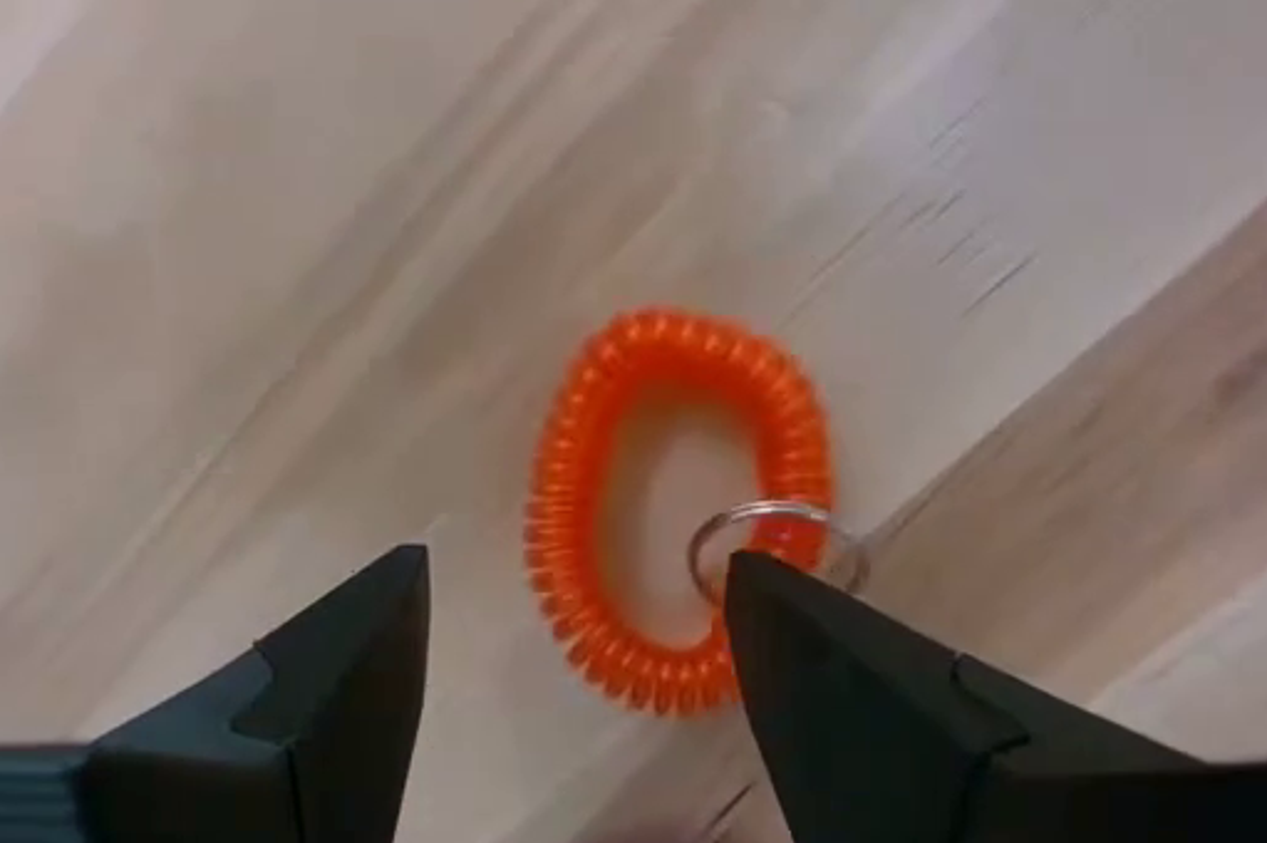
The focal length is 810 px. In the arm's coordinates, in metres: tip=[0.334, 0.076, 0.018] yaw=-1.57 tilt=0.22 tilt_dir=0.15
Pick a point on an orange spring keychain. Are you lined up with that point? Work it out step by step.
Orange spring keychain: pixel (675, 504)
Going straight down, the gripper lands at: (591, 577)
Gap right in the image ≈ 0.013 m
Gap up in the image ≈ 0.009 m
Image right, in the arm's axes = (cos(yaw), sin(yaw)) = (cos(-1.57), sin(-1.57)) = (0.001, -1.000)
Image up, in the arm's axes = (-sin(yaw), cos(yaw)) = (1.000, 0.001)
Move = gap right × image right + gap up × image up = 0.013 × (0.001, -1.000) + 0.009 × (1.000, 0.001) = (0.009, -0.013) m
Target = tip + move = (0.334, 0.076) + (0.009, -0.013) = (0.343, 0.063) m
Length of the move = √(0.009² + (-0.013)²) = 0.016 m
Lined up (within 0.02 m)? 0.016 < 0.02, so yes
